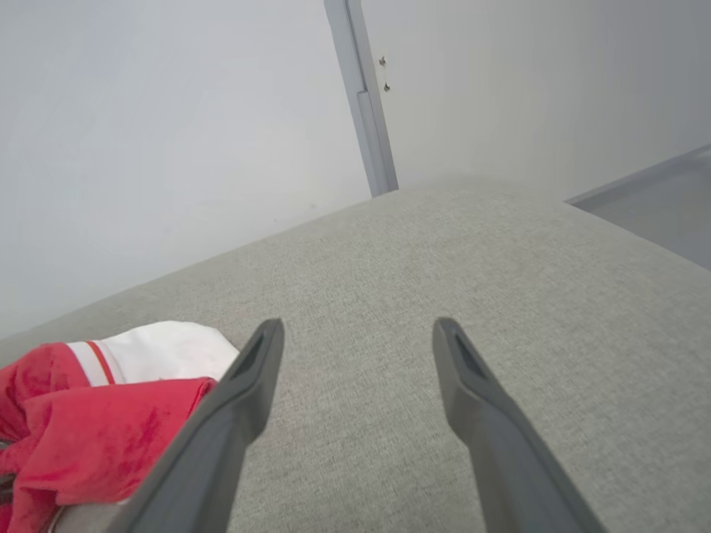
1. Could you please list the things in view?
Two gripper fingers, a grey textured surface, red and white fabric, pale walls, a grey vertical strip and two small metallic fittings.
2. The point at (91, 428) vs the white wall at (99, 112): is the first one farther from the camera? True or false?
False.
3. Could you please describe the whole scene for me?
The view looks between two dark gripper fingers at a broad grey surface with a fine, fabric-like texture. A bundle of red and white fabric lies at the left edge. Behind the surface are plain pale walls, with a grey vertical strip where they meet and two small metallic fittings beside it.
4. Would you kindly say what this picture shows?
It shows a gripper's two fingers over a grey textured surface, with red and white fabric to the left and pale walls behind.
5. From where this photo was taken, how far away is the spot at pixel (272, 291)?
The spot at pixel (272, 291) lies at roughly 12.4 inches from the camera.
